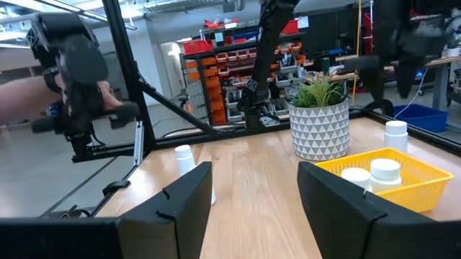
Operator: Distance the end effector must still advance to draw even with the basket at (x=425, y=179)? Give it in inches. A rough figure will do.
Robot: 8
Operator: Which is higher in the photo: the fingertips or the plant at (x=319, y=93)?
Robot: the plant at (x=319, y=93)
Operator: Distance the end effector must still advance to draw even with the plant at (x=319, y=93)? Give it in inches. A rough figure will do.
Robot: 16
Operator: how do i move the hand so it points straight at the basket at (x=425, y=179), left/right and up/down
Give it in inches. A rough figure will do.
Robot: right by 11, down by 5
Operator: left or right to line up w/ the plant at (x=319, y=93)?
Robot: right
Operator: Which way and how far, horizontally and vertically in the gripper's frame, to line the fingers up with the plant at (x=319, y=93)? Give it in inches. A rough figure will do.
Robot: right by 7, down by 2
